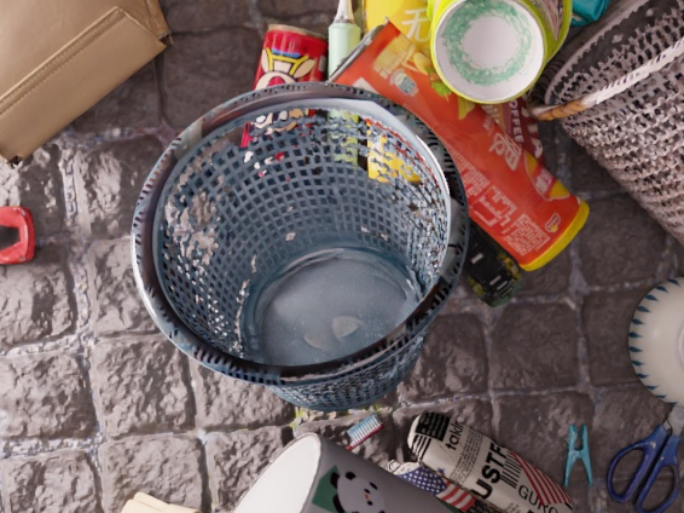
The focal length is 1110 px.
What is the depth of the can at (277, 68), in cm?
90.3
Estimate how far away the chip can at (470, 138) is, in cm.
84.4
